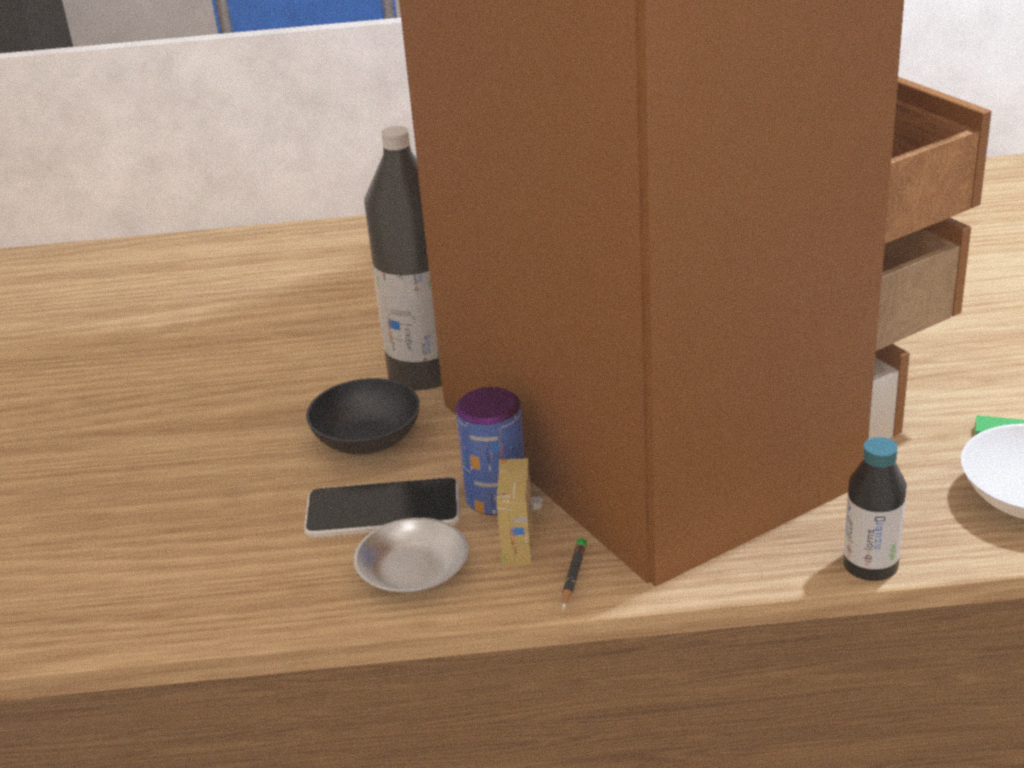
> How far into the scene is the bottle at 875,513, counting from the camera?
Approx. 131 cm.
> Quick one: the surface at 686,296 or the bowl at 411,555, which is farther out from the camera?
The bowl at 411,555.
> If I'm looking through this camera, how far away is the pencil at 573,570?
Approx. 138 cm.
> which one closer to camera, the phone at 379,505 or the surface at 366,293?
The phone at 379,505.
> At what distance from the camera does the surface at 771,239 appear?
Approx. 124 cm.
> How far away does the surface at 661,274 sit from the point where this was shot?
Approx. 119 cm.
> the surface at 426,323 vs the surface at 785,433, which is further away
The surface at 426,323.
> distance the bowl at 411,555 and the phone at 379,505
Approx. 9 cm.
